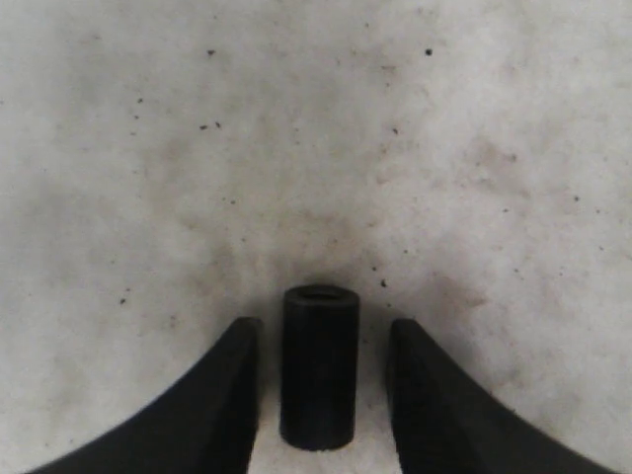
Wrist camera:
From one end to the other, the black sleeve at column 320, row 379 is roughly 0.04 m.
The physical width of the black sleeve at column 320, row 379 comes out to 0.02 m.
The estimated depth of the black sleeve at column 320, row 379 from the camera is 0.11 m.
